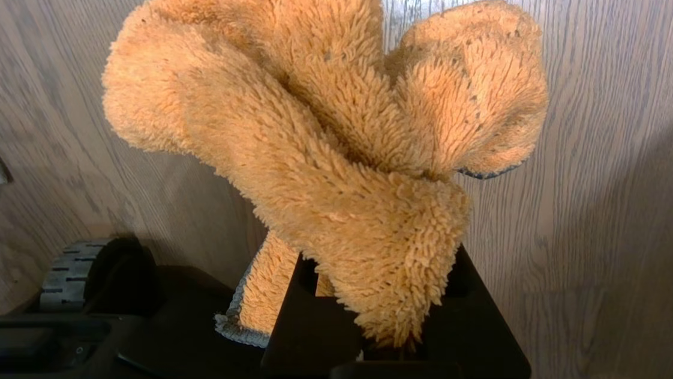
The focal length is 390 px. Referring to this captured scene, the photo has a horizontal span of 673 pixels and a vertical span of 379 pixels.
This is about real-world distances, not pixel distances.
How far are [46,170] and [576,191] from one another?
655 millimetres

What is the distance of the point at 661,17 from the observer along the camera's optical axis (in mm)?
376

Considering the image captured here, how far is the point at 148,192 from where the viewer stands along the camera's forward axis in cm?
49.0

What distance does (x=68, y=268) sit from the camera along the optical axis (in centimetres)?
42.3

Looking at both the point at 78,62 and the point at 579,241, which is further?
the point at 579,241

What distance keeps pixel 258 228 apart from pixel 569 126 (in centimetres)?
39.4

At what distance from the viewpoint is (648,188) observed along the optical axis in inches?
17.90

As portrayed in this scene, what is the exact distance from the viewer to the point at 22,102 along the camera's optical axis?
44.3 centimetres

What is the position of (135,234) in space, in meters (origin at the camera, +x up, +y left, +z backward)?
(-0.060, 0.273, -0.520)

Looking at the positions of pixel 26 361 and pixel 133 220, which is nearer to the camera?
pixel 26 361

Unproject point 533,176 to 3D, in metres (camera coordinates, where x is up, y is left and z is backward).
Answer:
(0.016, -0.235, -0.459)

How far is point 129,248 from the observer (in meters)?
0.491

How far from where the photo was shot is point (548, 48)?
15.59 inches

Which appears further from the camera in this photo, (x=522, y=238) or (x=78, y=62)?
(x=522, y=238)

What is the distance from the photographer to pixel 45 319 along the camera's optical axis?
14.68 inches

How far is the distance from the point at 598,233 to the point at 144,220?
1.935ft

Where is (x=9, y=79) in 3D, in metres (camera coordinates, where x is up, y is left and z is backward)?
(0.124, 0.369, -0.431)

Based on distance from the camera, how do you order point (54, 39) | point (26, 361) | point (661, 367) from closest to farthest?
1. point (26, 361)
2. point (54, 39)
3. point (661, 367)

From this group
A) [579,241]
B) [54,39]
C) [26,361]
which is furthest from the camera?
[579,241]

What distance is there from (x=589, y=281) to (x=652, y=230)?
101mm

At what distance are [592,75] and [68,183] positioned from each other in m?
0.631

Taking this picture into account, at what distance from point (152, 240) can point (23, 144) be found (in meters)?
0.188

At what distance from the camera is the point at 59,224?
0.518 m
